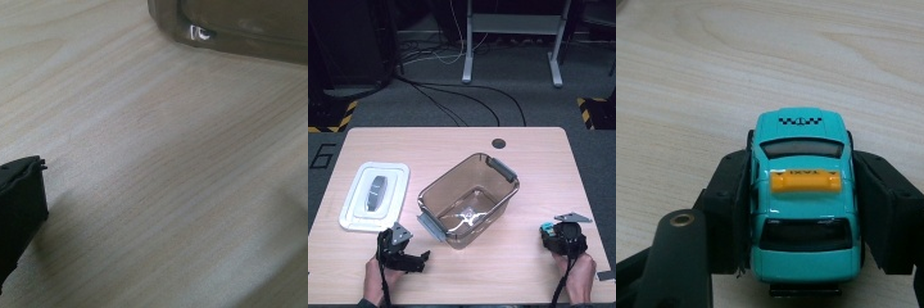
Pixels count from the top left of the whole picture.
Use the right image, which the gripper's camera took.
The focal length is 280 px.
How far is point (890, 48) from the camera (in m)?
0.145
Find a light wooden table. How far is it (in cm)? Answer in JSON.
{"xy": [634, 116], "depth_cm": 13.1}
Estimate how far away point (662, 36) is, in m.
0.149
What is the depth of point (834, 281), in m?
0.076
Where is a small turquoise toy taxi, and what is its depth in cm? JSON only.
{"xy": [802, 198], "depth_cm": 8.0}
